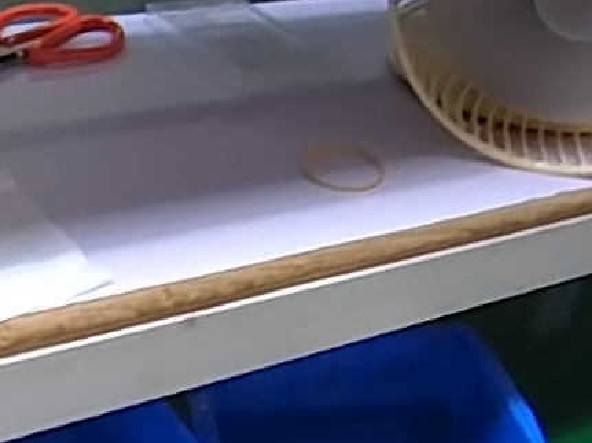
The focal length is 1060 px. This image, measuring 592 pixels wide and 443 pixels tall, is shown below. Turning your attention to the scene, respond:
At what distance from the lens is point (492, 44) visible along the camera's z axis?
0.566 m

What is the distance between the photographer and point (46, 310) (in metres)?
0.403

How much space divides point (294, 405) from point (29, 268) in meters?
0.306

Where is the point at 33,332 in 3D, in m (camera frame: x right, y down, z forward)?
(-0.099, 0.042, 0.400)

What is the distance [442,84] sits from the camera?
573 mm

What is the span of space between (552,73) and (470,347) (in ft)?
0.646

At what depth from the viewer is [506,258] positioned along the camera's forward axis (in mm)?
536

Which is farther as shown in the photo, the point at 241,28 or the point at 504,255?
the point at 241,28

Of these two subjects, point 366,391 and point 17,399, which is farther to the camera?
point 366,391

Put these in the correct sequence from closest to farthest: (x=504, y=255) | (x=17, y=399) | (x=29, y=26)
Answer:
(x=17, y=399) < (x=504, y=255) < (x=29, y=26)

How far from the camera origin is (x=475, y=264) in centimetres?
53.0

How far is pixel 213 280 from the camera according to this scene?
0.436 meters

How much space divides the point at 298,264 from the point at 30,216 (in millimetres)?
118

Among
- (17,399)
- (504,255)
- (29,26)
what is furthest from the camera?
(29,26)

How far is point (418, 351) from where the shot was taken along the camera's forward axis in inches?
27.18

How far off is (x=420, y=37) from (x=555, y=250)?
0.134 meters

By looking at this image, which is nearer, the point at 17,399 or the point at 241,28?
the point at 17,399

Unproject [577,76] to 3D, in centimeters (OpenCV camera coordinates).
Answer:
(15.2, -7.9, 56.8)

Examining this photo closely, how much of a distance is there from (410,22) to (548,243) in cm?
13.9

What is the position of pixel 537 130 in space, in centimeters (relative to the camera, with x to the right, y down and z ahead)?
(13.3, -5.0, 58.2)

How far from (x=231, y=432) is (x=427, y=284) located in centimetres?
20.3

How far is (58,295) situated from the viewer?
41.2 cm

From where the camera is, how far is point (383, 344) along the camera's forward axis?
69.5 cm
